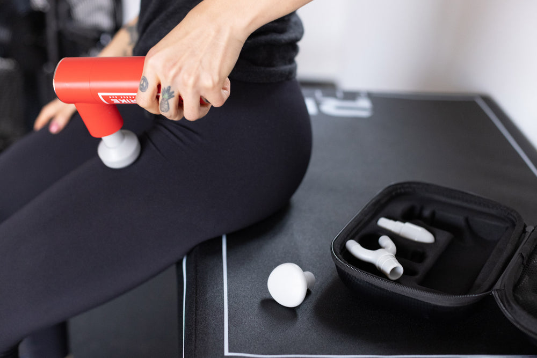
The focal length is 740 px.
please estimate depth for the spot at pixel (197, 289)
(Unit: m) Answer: Approx. 0.728 m
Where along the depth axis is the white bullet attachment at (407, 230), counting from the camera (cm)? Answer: Approx. 74.1 cm
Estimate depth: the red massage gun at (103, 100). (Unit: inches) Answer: Approx. 26.4 in
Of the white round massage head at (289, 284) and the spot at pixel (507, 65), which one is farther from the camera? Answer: The spot at pixel (507, 65)
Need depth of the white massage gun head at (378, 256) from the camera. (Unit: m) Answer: Approx. 0.686 m
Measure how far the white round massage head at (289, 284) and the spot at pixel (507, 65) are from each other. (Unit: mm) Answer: Approx. 553 mm
